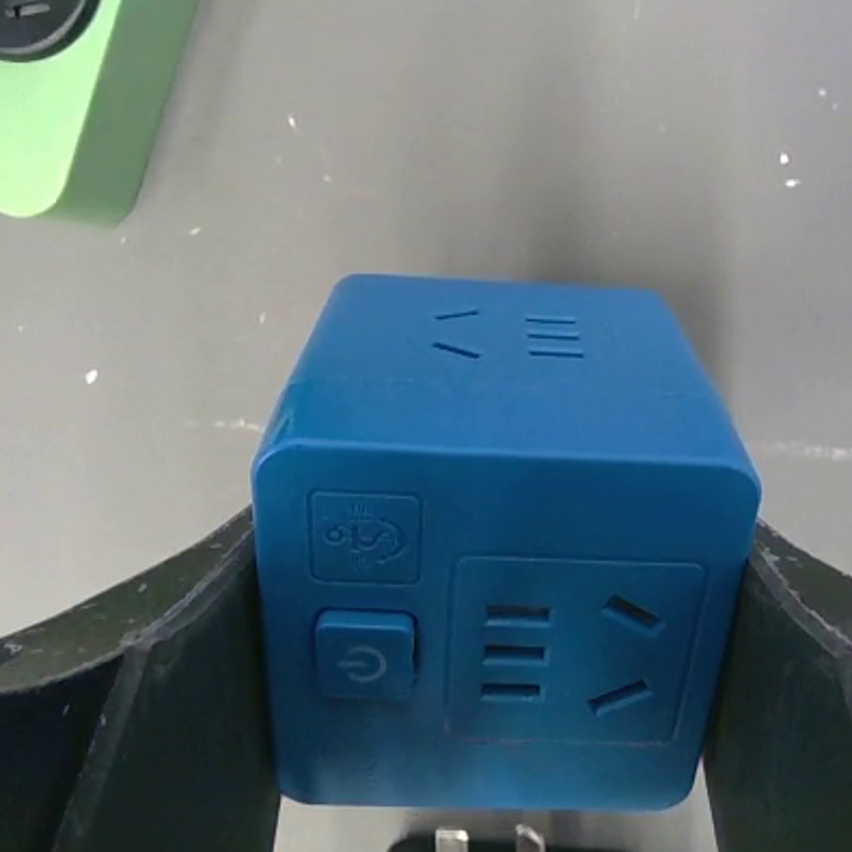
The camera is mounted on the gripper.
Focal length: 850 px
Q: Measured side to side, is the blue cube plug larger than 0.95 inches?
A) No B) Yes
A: B
